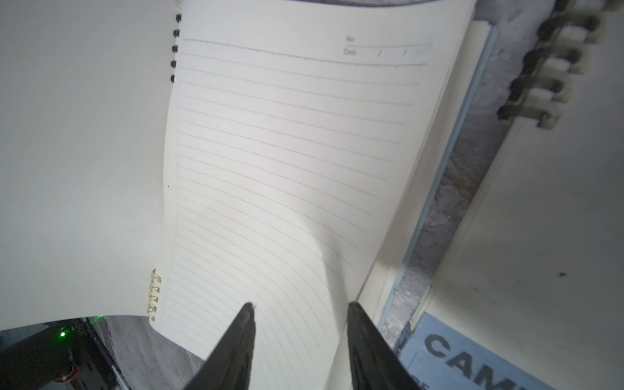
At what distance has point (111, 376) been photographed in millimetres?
265

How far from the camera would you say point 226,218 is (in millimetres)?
160

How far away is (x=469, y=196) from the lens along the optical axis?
107 mm

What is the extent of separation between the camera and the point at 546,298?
0.101 meters

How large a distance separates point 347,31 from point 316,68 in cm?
2.3

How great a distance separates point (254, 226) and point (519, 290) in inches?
5.64

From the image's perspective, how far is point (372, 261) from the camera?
0.124 m

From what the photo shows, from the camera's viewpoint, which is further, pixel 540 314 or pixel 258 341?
pixel 258 341

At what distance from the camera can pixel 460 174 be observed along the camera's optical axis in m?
0.107

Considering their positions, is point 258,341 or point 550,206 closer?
point 550,206

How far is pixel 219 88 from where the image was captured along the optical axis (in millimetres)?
149

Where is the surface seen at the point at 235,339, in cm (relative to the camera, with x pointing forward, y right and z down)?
(7.2, -2.5, 4.5)

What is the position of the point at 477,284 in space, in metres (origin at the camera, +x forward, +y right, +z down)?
(0.109, 0.079, 0.040)

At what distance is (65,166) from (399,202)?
8.42 inches

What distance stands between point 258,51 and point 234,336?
0.143m

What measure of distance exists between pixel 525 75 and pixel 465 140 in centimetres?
3.1

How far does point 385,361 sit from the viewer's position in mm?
65

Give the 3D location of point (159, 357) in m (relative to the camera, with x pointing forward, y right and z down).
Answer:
(0.227, -0.161, 0.160)

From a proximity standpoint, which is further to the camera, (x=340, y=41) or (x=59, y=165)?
(x=59, y=165)

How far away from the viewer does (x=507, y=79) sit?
0.318 feet

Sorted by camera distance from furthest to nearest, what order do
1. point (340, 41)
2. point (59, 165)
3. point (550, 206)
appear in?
point (59, 165)
point (340, 41)
point (550, 206)

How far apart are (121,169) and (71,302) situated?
0.110 metres

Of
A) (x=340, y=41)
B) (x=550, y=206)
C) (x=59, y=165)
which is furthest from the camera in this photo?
(x=59, y=165)
